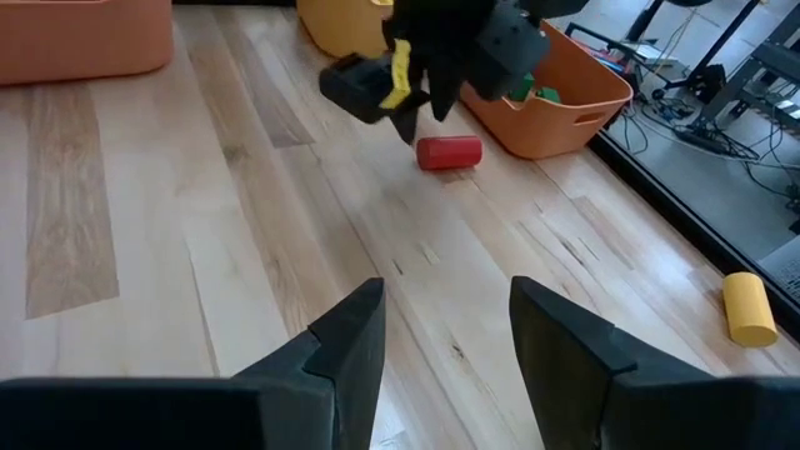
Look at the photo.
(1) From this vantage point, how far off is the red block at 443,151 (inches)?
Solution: 15.0 in
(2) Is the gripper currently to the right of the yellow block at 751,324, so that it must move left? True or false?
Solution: false
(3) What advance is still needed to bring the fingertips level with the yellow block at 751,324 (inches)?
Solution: 7.2 in
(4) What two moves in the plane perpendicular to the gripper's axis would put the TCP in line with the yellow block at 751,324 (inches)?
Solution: right by 10.6 in, down by 5.2 in
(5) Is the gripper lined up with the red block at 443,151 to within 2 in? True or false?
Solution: true
